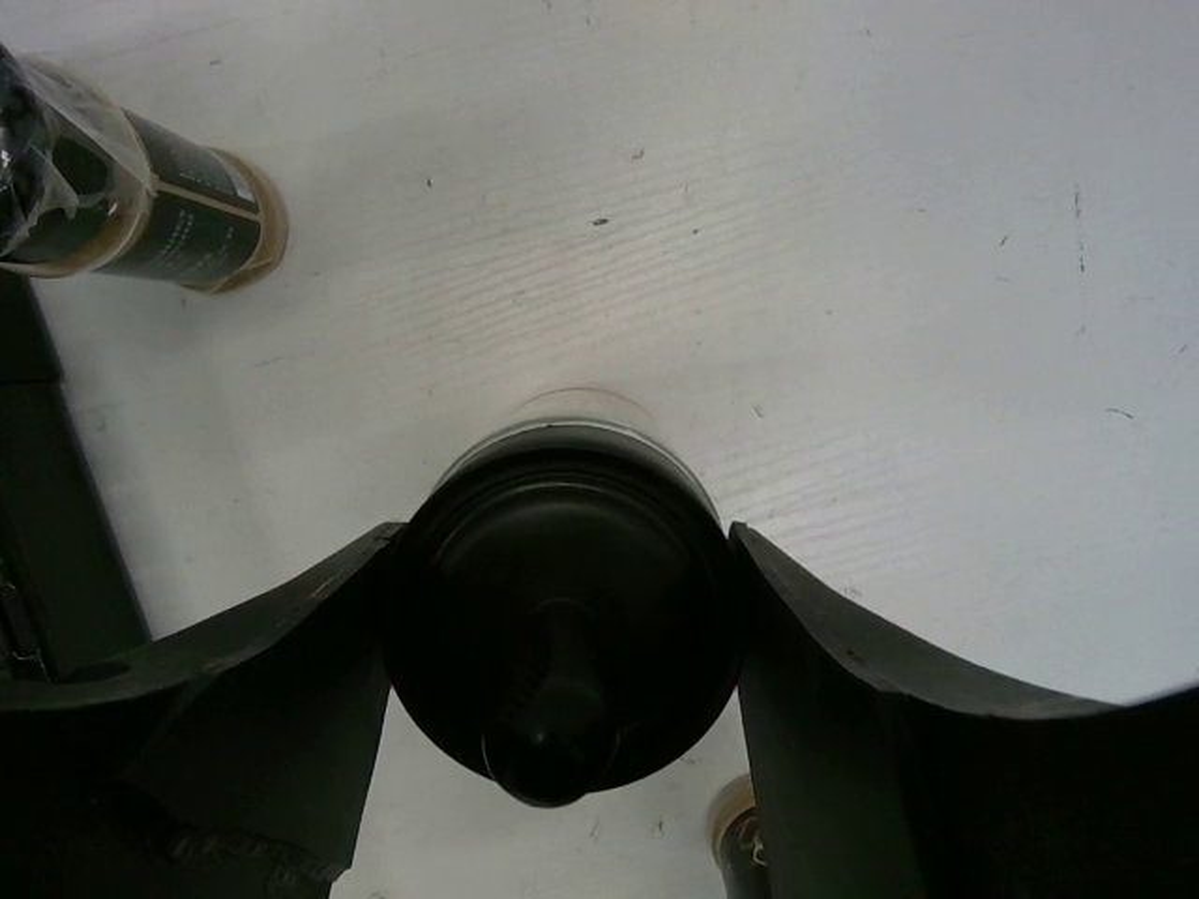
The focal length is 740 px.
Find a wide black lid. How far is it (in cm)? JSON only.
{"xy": [562, 637], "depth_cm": 10.5}
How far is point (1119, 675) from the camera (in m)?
0.240
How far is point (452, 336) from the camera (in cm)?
22.0
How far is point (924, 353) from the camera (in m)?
0.223
